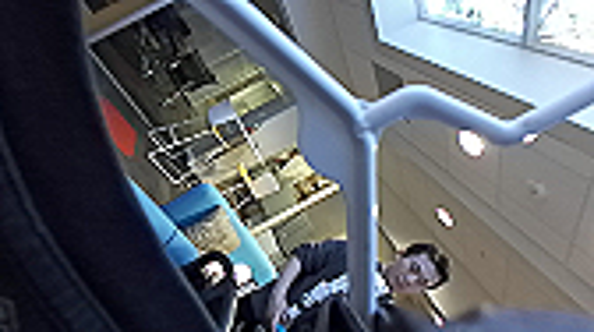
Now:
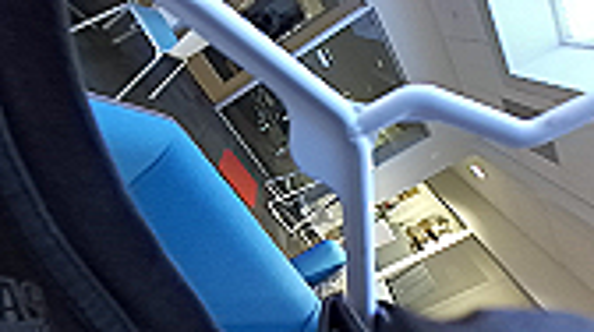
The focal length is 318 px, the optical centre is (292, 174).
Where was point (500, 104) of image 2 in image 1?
[372, 68]
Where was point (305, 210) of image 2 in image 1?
[191, 161]
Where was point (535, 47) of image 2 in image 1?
[401, 18]
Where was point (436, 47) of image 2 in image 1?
[323, 6]
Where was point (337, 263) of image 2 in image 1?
[210, 206]
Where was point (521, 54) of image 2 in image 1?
[388, 22]
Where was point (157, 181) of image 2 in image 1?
out of view
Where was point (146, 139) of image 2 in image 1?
out of view
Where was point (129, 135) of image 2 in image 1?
out of view
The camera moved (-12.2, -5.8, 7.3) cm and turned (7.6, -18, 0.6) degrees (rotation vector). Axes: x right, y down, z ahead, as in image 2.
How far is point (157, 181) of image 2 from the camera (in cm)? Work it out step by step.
Match in image 1: out of view, so can't triangulate
Depth: about 87.5 cm
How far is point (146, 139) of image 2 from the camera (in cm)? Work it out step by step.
Match in image 1: out of view, so can't triangulate
Depth: about 77.5 cm
